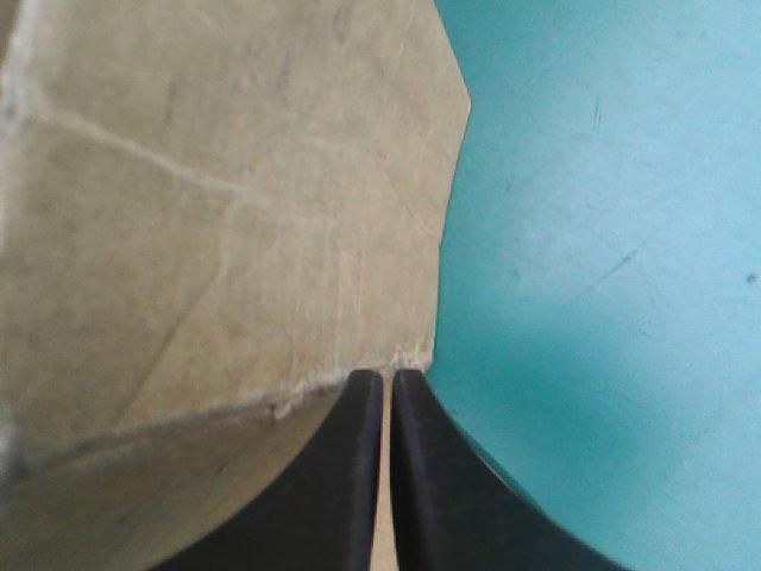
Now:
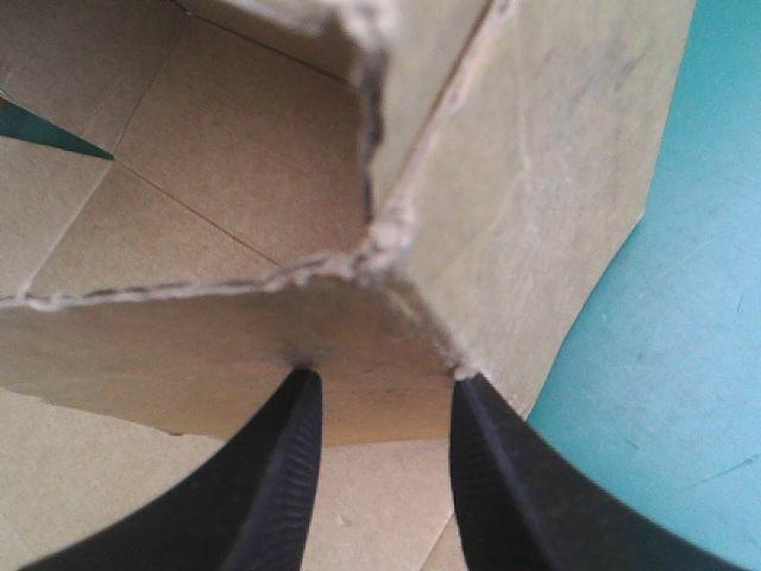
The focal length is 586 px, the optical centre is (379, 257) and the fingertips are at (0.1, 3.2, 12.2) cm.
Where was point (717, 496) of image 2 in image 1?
[602, 301]
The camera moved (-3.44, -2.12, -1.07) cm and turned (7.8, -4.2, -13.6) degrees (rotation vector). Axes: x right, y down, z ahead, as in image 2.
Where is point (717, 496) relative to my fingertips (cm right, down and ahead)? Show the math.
Match in image 1: (602, 301)
Lens distortion: small
With the camera's turn undone = (602, 301) rotated by (-7.8, 4.2, 13.6) degrees = (631, 445)
Parallax in x = 631 - 717 = -86 px
Pixels from centre = 631 - 379 = 252 px
Depth = (focal length × move right - pixels from centre × move ahead) / parallax = (586 × (-3.44) - 252 × (-1.07)) / (-86) = (-2015.84 - (-269.64)) / (-86) = -1746.2 / (-86) = 20.3 cm
Right of the camera = (x - centre x) × depth / focal length = (717 - 379) × 20.3 / 586 = 11.7 cm
Down from the camera = (y - centre y) × depth / focal length = (496 - 257) × 20.3 / 586 = 8.3 cm
Offset = (right, down, depth) - fingertips = (11.7, 8.3, 20.3) - (0.1, 3.2, 12.2) = (11.6, 5.1, 8.1) cm
If I closed now, would that point be between the fingertips? no
